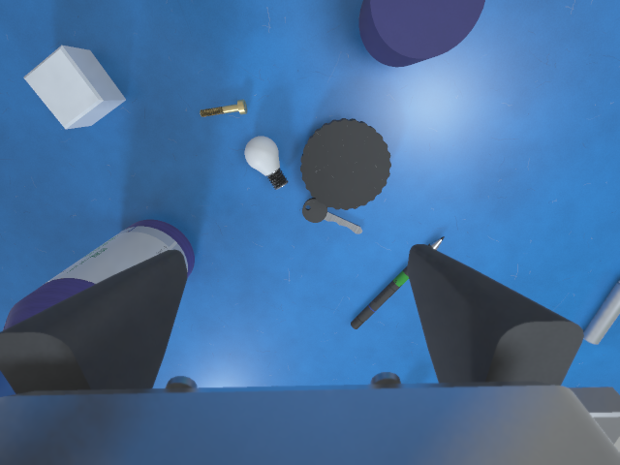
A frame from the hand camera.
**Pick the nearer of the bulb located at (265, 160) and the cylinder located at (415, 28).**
Between the bulb located at (265, 160) and the cylinder located at (415, 28), the lens is nearest to the cylinder.

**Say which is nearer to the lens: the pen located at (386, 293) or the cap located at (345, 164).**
Comparing the pen located at (386, 293) with the cap located at (345, 164), the nearer to the camera is the cap.

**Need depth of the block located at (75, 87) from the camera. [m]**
Along the camera's viewing axis, the block located at (75, 87) is 0.205 m out.

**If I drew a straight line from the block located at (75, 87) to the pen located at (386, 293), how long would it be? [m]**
Taking depth into account, the block located at (75, 87) and the pen located at (386, 293) are 0.256 m apart.

